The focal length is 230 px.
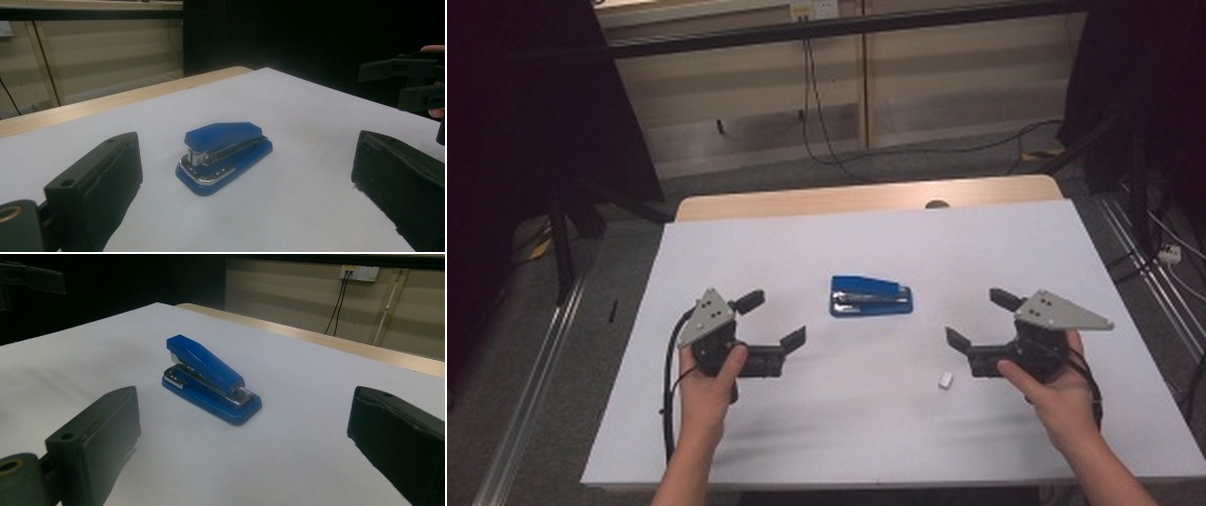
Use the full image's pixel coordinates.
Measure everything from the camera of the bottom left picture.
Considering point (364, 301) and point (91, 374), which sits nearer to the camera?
point (91, 374)

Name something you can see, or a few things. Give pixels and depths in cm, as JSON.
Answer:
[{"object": "stapler", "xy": [210, 378], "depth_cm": 25.4}]

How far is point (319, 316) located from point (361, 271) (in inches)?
12.33

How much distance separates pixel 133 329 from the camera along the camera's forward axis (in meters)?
0.48

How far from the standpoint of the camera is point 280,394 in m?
0.28

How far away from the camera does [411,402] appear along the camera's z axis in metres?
0.26

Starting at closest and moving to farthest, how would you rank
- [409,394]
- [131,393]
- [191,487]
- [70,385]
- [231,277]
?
[131,393] < [191,487] < [409,394] < [70,385] < [231,277]

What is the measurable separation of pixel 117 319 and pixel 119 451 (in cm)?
54.0

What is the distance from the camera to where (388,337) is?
1.28 meters

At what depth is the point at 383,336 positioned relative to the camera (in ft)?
4.23

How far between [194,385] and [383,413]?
0.737 ft

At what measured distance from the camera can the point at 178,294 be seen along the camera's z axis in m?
1.06

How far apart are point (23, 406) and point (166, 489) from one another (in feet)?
0.74

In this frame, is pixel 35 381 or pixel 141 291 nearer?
pixel 35 381

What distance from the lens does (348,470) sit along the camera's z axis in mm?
191

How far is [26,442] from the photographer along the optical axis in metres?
0.23

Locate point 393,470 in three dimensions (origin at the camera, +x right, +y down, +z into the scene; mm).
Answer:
(50, 26, 66)

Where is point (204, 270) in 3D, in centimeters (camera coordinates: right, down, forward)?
(-9.3, -56.4, 117.3)
